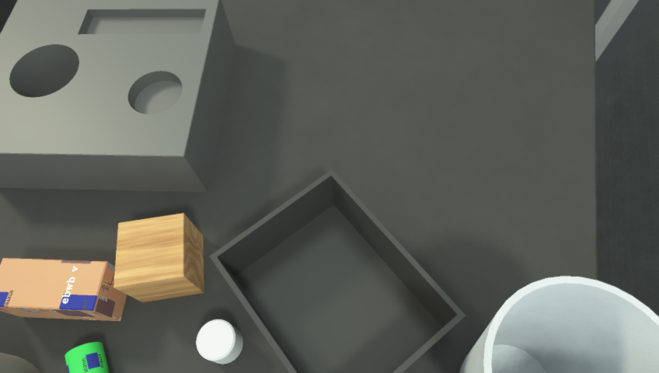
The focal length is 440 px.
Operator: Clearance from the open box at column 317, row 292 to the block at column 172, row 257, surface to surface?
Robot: about 17 millimeters
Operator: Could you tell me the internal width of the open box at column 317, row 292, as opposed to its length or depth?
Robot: about 86 millimeters
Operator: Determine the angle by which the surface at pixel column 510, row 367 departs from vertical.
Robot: about 90°
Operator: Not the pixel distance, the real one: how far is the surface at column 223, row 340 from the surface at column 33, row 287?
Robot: about 122 millimeters
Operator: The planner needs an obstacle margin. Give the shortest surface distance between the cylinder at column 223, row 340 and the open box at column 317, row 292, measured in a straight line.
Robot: about 14 millimeters
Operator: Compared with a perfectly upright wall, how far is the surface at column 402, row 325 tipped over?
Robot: about 90°
